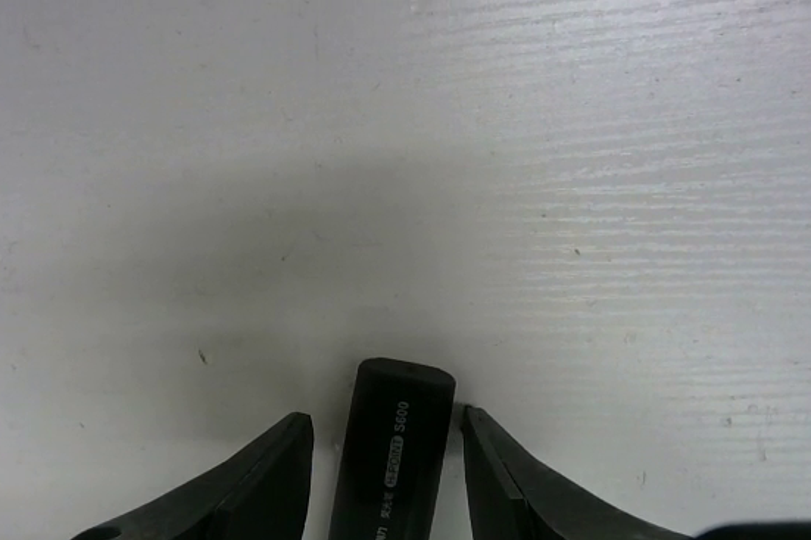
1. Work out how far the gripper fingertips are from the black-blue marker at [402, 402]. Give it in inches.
That's about 0.5 in.
